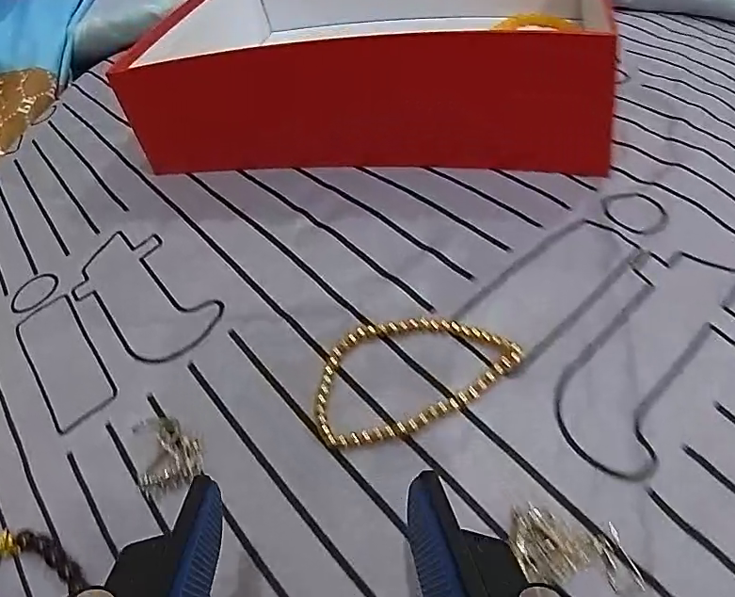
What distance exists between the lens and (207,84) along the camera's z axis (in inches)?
9.39

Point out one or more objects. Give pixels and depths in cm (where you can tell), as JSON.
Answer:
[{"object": "gold bead bracelet", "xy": [409, 390]}, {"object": "silver earring", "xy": [170, 456], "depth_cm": 17.5}, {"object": "red open box", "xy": [376, 91], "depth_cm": 22.5}]

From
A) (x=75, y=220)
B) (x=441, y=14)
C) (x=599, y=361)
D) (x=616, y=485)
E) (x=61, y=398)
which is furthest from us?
(x=441, y=14)

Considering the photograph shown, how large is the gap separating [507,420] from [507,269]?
0.193 ft

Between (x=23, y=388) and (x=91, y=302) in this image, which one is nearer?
(x=23, y=388)

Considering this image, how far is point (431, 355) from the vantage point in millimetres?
184

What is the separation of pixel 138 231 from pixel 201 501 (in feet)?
0.61

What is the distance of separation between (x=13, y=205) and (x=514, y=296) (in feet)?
0.96

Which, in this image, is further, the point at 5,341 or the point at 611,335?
the point at 5,341

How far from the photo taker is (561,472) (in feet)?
0.49

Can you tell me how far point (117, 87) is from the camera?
0.25 meters

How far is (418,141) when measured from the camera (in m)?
0.24

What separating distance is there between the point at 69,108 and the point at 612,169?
1.258 feet

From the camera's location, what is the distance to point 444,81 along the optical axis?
214 millimetres

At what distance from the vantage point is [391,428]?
16.7 cm

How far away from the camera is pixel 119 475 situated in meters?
0.17

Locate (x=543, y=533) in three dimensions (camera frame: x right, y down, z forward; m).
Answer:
(0.047, 0.060, 0.140)

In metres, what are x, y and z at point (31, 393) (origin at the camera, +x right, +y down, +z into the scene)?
(-0.134, 0.036, 0.203)
